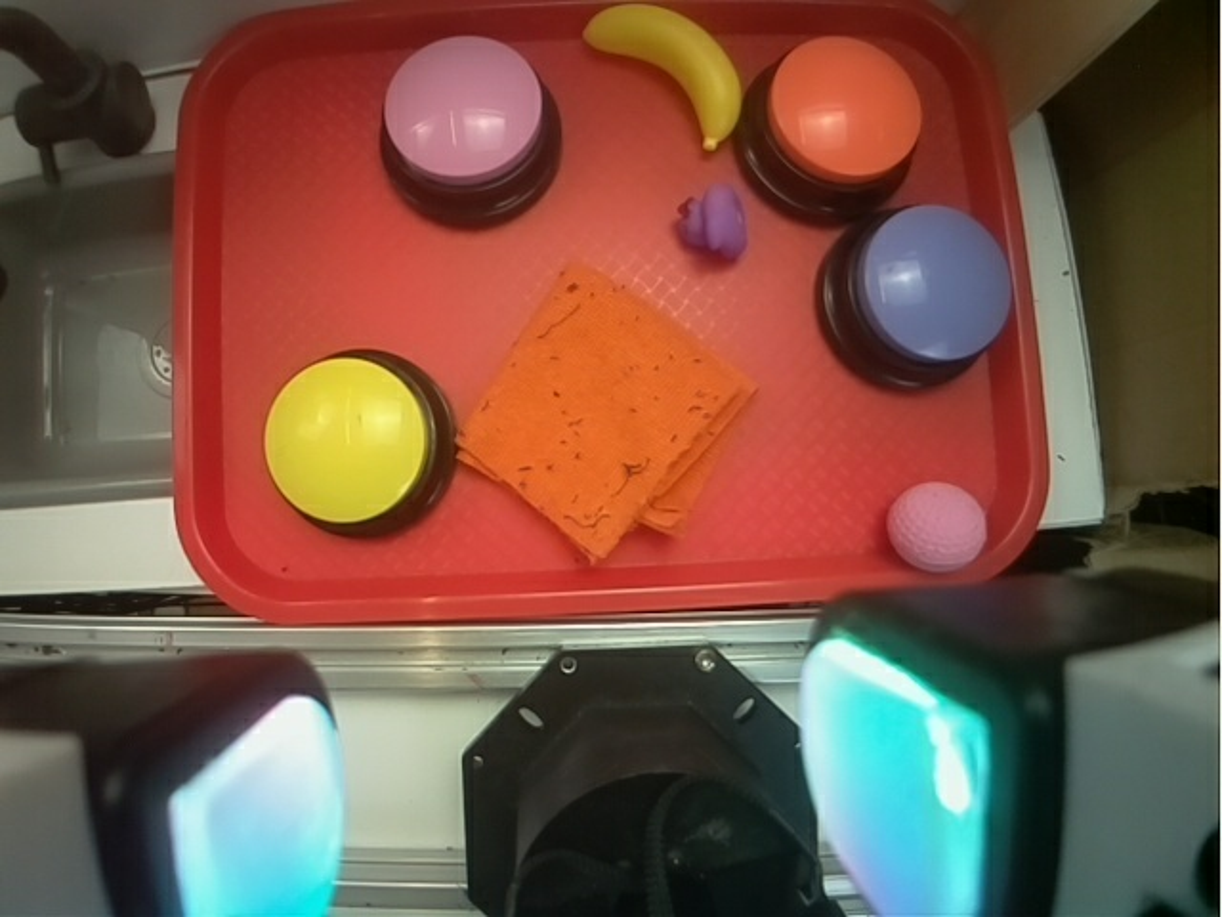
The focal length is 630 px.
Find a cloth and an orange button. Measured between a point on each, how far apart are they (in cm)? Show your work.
Cloth: at (606, 411), depth ≈ 28.8 cm
Orange button: at (844, 109), depth ≈ 27.6 cm
Offset in the image plane ≈ 17.5 cm
Depth offset = 28.8 - 27.6 = 1.2 cm
Total distance = sqrt(offset in the image plane^2 + depth offset^2) = sqrt(17.5^2 + 1.2^2) = 17.5 cm
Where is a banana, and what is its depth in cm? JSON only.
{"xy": [671, 58], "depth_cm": 30.4}
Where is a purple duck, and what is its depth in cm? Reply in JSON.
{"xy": [715, 224], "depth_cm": 29.4}
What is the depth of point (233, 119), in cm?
31.9
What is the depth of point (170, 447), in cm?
31.7
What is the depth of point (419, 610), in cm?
29.3
